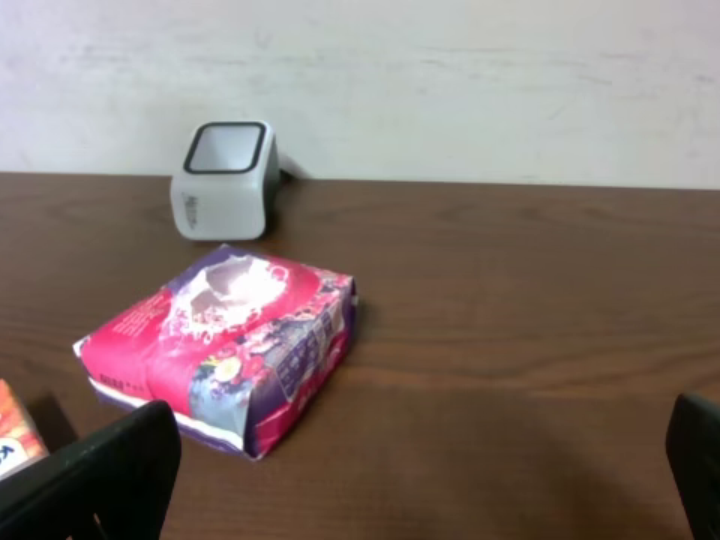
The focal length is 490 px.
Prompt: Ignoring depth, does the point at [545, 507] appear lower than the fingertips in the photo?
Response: yes

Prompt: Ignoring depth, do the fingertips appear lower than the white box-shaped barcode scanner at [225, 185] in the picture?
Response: yes

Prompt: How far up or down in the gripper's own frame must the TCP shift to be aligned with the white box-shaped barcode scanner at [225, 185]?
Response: 4.5cm down

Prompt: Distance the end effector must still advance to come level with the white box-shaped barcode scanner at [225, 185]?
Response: approx. 36.6cm

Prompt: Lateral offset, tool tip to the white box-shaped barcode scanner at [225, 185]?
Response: 17.8cm to the left

